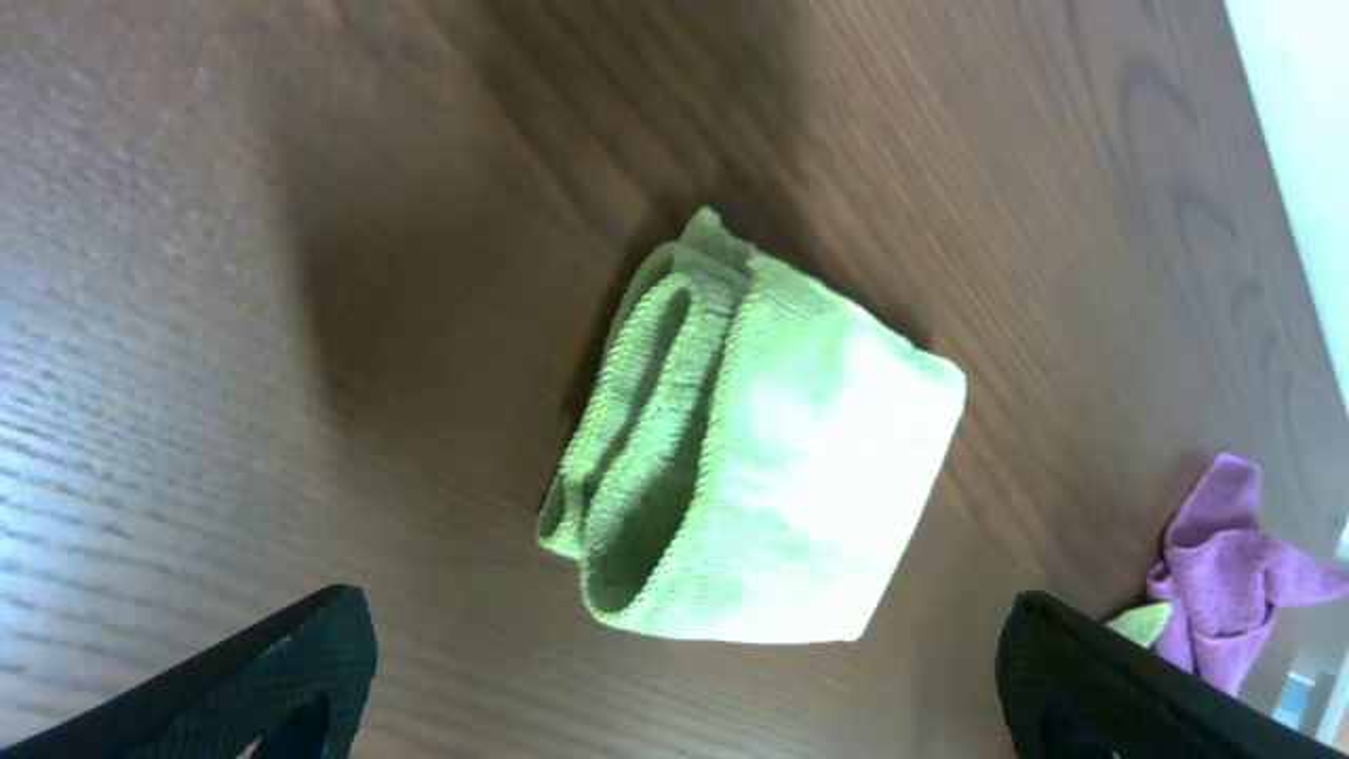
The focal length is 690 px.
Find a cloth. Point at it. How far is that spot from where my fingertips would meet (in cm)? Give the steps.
Where the fingertips would meet: pixel (672, 624), depth ≈ 9.5 cm
Cloth: pixel (755, 452), depth ≈ 19.3 cm
Forward = object depth - fingertip depth = 19.3 - 9.5 = 9.8 cm
Right of the fingertips ≈ 2.2 cm
Down from the fingertips ≈ -1.4 cm
Straight-line distance = sqrt(forward^2 + right^2 + down^2) = sqrt(9.8^2 + 2.2^2 + (-1.4)^2) = 10.1 cm
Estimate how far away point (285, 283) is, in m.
0.165
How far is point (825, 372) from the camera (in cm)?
20.4
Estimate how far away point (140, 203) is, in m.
0.147
